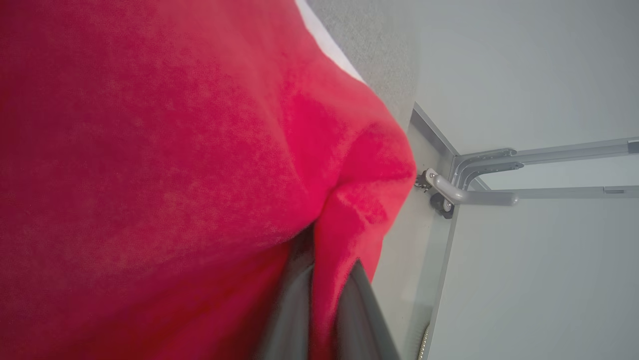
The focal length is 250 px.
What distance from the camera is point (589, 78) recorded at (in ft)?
1.282

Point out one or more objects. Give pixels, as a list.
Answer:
- garment [164,170]
- bracket [462,175]
